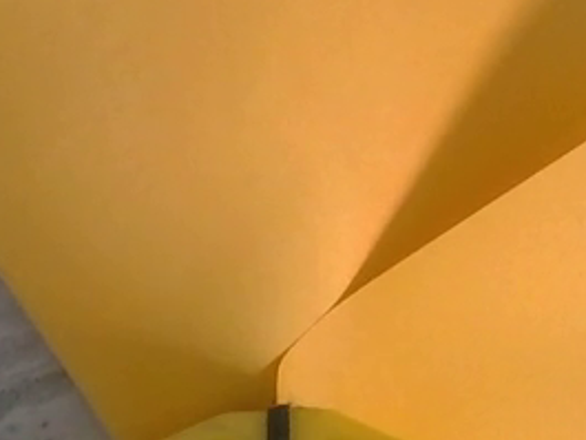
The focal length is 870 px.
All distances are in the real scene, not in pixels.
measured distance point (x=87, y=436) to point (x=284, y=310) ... 0.024 m
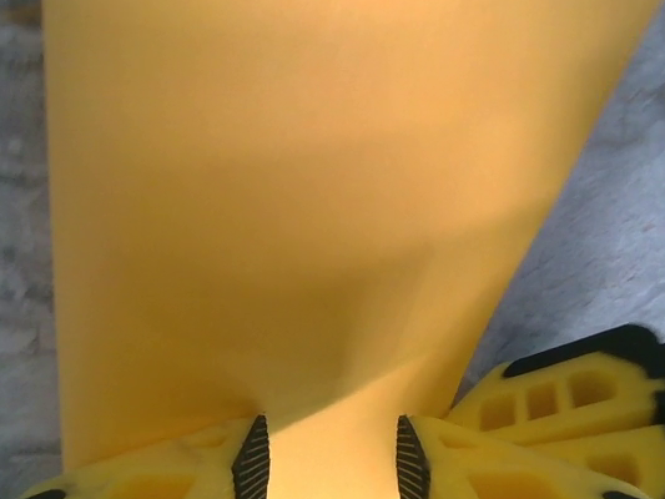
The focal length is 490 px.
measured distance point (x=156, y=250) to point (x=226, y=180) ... 0.015 m
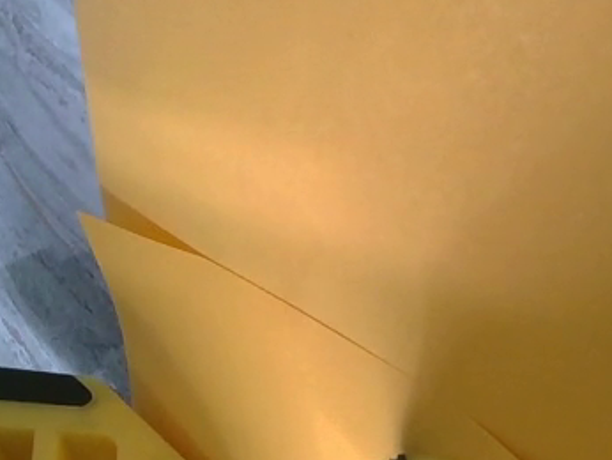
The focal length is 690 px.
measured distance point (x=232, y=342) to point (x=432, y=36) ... 0.064 m
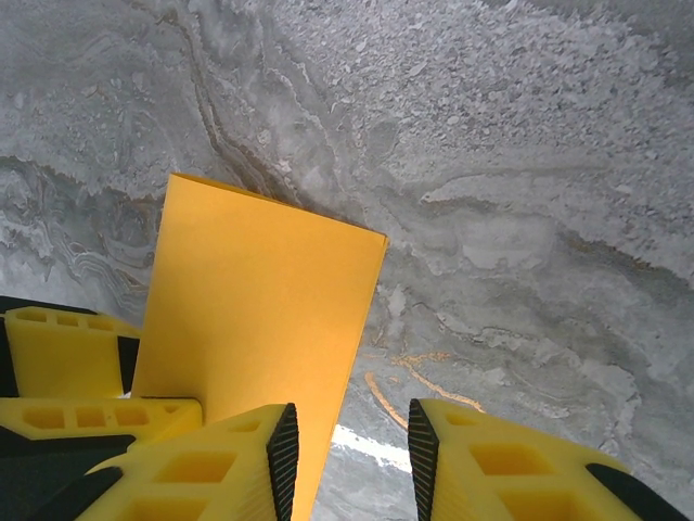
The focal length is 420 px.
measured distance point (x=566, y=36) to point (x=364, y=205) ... 0.072 m
